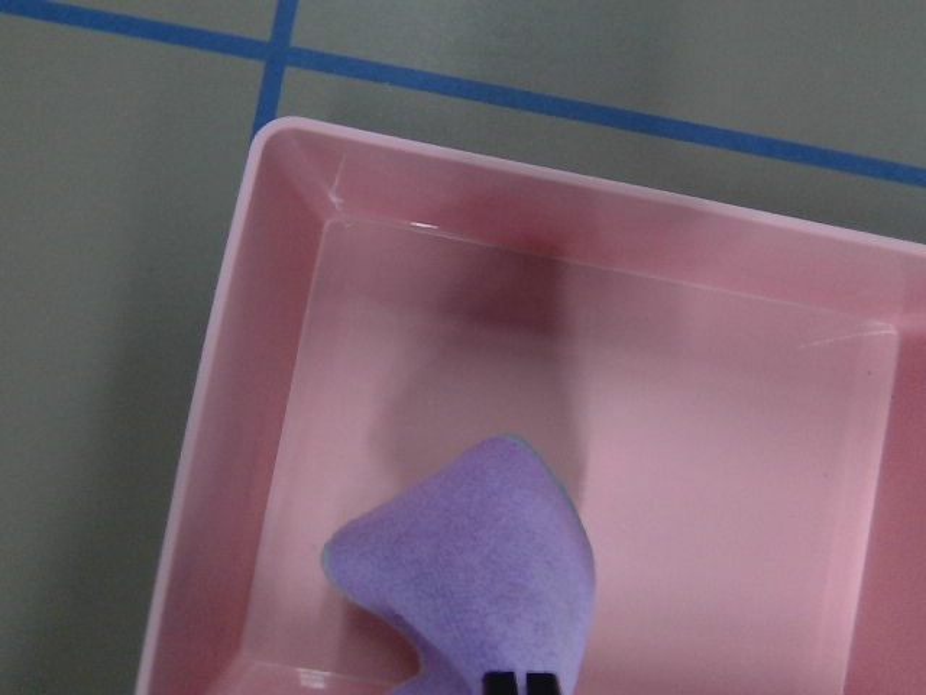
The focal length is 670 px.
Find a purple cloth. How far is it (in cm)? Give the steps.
Location: (473, 561)
Edges: (405, 636), (585, 534)
Apparent span = √((585 - 405)² + (636 - 534)²) = 207 px
Actual span ≈ 7.5 cm
Distance from the camera = focal length · actual span / apparent span = 670 · 7.5 / 207 = 24.3 cm
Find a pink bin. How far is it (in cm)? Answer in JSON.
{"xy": [712, 365], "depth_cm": 34.1}
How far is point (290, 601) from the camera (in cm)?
32.7
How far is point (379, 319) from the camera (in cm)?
33.3
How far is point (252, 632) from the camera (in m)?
0.326
